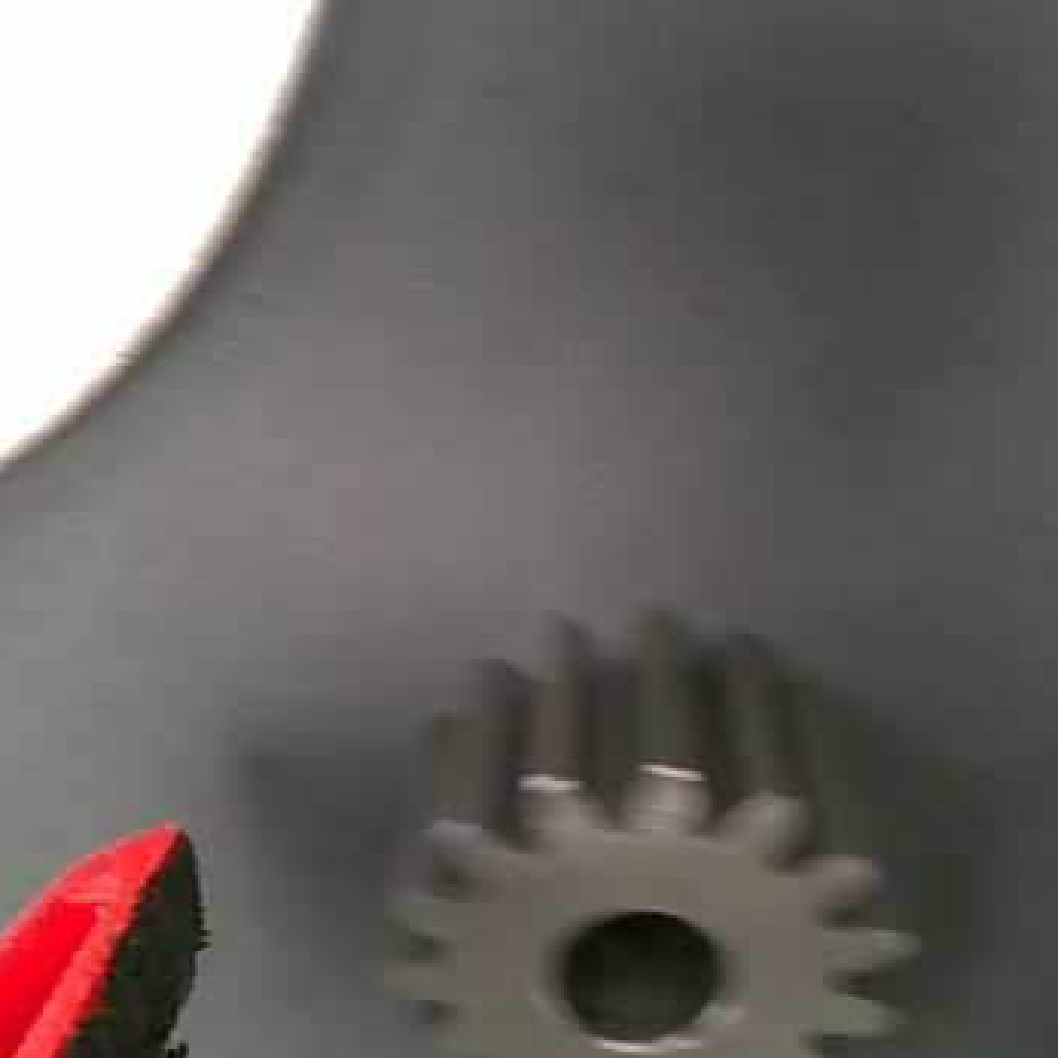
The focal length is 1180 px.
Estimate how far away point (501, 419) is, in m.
0.100
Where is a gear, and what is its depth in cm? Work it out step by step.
Pixel: (641, 958)
Edges: (438, 802), (892, 963)
Span in the image = sqrt((892 - 438)^2 + (963 - 802)^2) = 482 px
Actual span: about 3.6 cm
Distance from the camera = focal length * actual span / span in the image = 1180 * 3.6 / 482 = 8.8 cm
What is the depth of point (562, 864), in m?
0.083
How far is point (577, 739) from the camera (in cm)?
9.3
